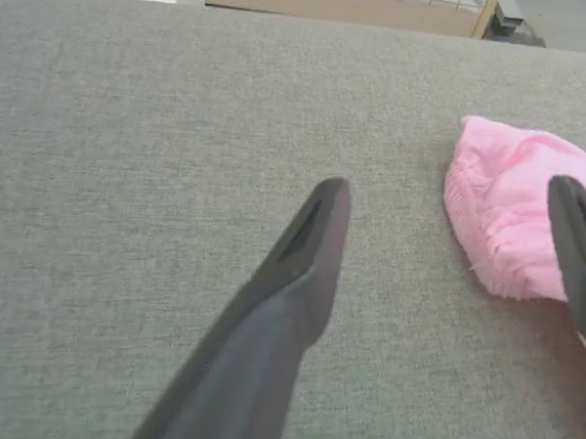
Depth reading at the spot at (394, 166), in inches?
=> 9.0 inches
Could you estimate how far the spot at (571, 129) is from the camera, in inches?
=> 10.1 inches
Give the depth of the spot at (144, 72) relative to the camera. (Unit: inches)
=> 9.9 inches
